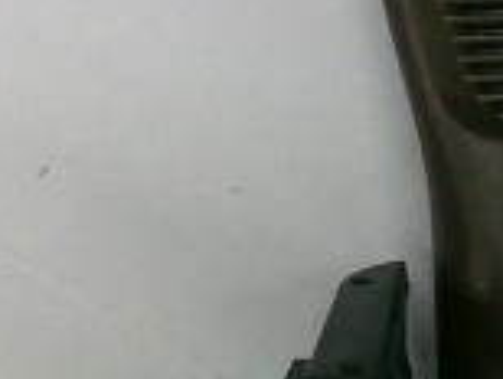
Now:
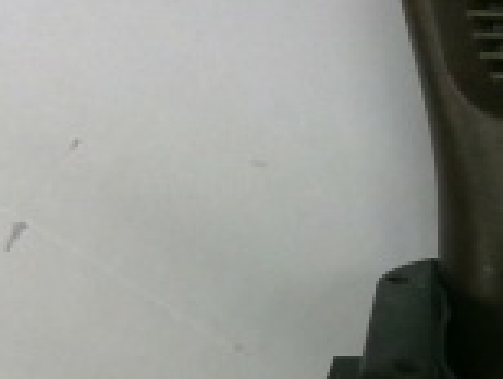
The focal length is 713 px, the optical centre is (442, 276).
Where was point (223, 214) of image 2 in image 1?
[201, 238]
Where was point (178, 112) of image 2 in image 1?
[150, 135]
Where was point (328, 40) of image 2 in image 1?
[304, 57]
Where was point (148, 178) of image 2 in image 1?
[121, 203]
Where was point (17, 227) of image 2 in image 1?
out of view
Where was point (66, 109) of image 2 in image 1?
[33, 134]
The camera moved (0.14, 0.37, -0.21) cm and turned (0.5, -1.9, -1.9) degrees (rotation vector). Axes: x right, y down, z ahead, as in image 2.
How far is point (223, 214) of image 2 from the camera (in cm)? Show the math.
In image 1: (201, 238)
Lens distortion: small
Without the rotation = (201, 238) rotated by (-0.5, 1.9, 1.9) degrees = (228, 237)
Shift in y = 237 − 214 = 23 px
Pixels from centre = 237 − 276 = -39 px
Depth = (focal length × move down − pixels from centre × move ahead) ÷ shift = (713 × 0.37 − (-39) × (-0.21)) ÷ 23 = (263.81 − 8.19) ÷ 23 = 255.62 ÷ 23 = 11.1 cm
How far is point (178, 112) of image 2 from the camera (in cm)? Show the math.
In image 1: (150, 135)
Lens distortion: small
Without the rotation = (150, 135) rotated by (-0.5, 1.9, 1.9) degrees = (182, 134)
Shift in y = 134 − 112 = 22 px
Pixels from centre = 134 − 276 = -142 px
Depth = (focal length × move down − pixels from centre × move ahead) ÷ shift = (713 × 0.37 − (-142) × (-0.21)) ÷ 22 = (263.81 − 29.82) ÷ 22 = 233.99 ÷ 22 = 10.6 cm
